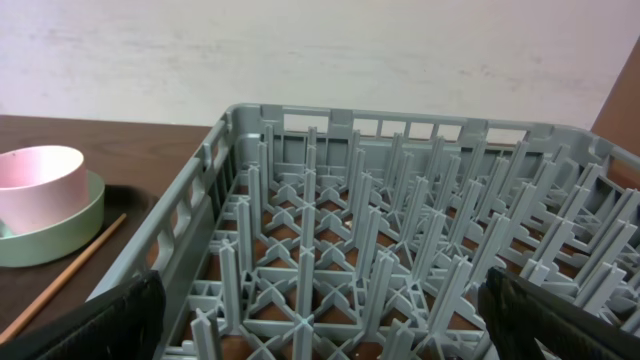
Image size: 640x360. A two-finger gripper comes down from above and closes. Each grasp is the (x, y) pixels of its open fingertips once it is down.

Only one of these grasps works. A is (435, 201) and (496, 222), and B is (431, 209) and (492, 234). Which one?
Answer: A

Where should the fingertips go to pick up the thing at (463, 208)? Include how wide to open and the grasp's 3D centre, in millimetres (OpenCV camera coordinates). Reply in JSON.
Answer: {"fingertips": [[447, 204], [482, 217]], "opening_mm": 35, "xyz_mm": [152, 34, 334]}

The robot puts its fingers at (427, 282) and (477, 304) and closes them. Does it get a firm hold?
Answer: Yes

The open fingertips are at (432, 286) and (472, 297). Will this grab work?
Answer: Yes

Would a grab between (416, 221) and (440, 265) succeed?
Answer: Yes

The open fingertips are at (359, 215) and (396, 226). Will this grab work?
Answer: No

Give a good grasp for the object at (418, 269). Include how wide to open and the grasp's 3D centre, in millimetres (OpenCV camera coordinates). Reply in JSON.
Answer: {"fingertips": [[409, 237], [450, 250]], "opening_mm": 35, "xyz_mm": [98, 57, 282]}

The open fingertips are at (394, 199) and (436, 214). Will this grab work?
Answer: Yes

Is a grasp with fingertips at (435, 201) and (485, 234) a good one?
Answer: No

